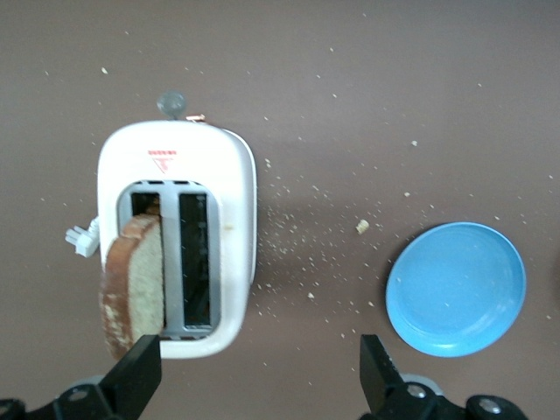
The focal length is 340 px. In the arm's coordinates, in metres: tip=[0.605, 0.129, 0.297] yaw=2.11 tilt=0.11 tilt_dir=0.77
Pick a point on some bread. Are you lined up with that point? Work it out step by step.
Bread: pixel (131, 299)
Spot straight below the gripper: (269, 215)
Error right in the picture ≈ -0.095 m
Error up in the picture ≈ -0.012 m
Picture right, in the arm's axes = (cos(yaw), sin(yaw)) = (cos(2.11), sin(2.11)) = (-0.513, 0.858)
Picture up, in the arm's axes = (-sin(yaw), cos(yaw)) = (-0.858, -0.513)
Move = error right × picture right + error up × picture up = -0.095 × (-0.513, 0.858) + (-0.012) × (-0.858, -0.513) = (0.059, -0.075) m
New position = tip + move = (0.605, 0.129) + (0.059, -0.075) = (0.664, 0.054) m
Length of the move = √(0.059² + (-0.075)²) = 0.095 m
Lined up (within 0.02 m)? 0.095 ≥ 0.02, so no
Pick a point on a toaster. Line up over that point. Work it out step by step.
Toaster: pixel (191, 166)
Spot straight below the gripper: (269, 215)
Error right in the picture ≈ -0.062 m
Error up in the picture ≈ 0.077 m
Picture right, in the arm's axes = (cos(yaw), sin(yaw)) = (cos(2.11), sin(2.11)) = (-0.513, 0.858)
Picture up, in the arm's axes = (-sin(yaw), cos(yaw)) = (-0.858, -0.513)
Move = error right × picture right + error up × picture up = -0.062 × (-0.513, 0.858) + 0.077 × (-0.858, -0.513) = (-0.034, -0.093) m
New position = tip + move = (0.605, 0.129) + (-0.034, -0.093) = (0.571, 0.036) m
Length of the move = √((-0.034)² + (-0.093)²) = 0.099 m
Lined up to begin with (within 0.02 m)? 0.099 ≥ 0.02, so no
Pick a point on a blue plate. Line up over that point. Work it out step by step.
Blue plate: pixel (456, 288)
Spot straight below the gripper: (269, 215)
Error right in the picture ≈ 0.266 m
Error up in the picture ≈ -0.111 m
Picture right, in the arm's axes = (cos(yaw), sin(yaw)) = (cos(2.11), sin(2.11)) = (-0.513, 0.858)
Picture up, in the arm's axes = (-sin(yaw), cos(yaw)) = (-0.858, -0.513)
Move = error right × picture right + error up × picture up = 0.266 × (-0.513, 0.858) + (-0.111) × (-0.858, -0.513) = (-0.041, 0.285) m
New position = tip + move = (0.605, 0.129) + (-0.041, 0.285) = (0.564, 0.414) m
Length of the move = √((-0.041)² + 0.285²) = 0.288 m
Lined up to begin with (within 0.02 m)? 0.288 ≥ 0.02, so no
